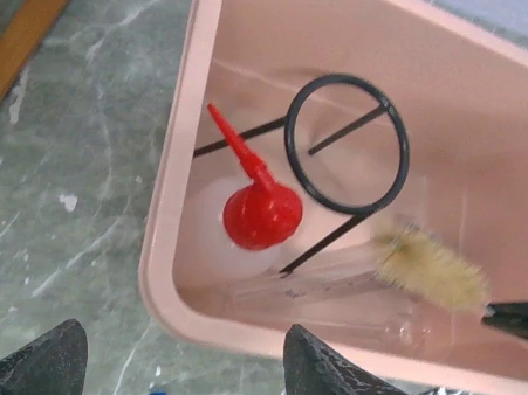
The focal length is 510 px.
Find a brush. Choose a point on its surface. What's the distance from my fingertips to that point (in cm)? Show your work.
Where the fingertips would meet: pixel (184, 331), depth ≈ 14.9 cm
Brush: pixel (422, 265), depth ≈ 22.4 cm
Forward = object depth − fingertip depth = 22.4 − 14.9 = 7.5 cm
Right of the fingertips ≈ 10.3 cm
Down from the fingertips ≈ -2.0 cm
Straight-line distance = √(forward² + right² + down²) = √(7.5² + 10.3² + (-2.0)²) = 12.9 cm
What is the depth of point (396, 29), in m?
0.295
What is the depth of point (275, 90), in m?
0.371
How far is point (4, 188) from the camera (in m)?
0.340
